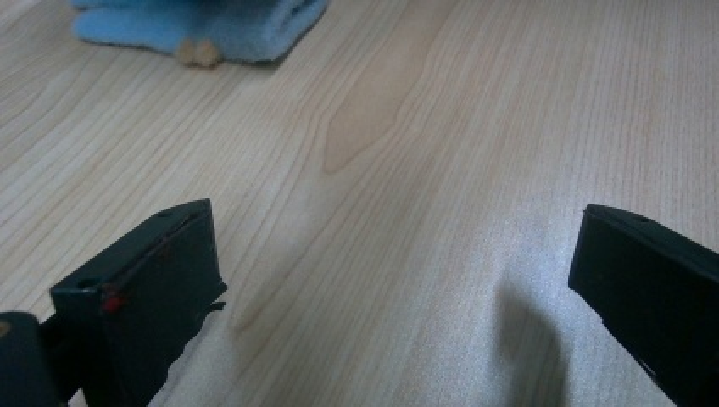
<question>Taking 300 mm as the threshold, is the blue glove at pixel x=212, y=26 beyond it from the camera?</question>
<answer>No</answer>
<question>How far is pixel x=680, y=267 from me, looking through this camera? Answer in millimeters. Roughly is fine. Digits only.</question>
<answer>61</answer>
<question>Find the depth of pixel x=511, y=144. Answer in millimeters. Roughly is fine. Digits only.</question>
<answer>136</answer>
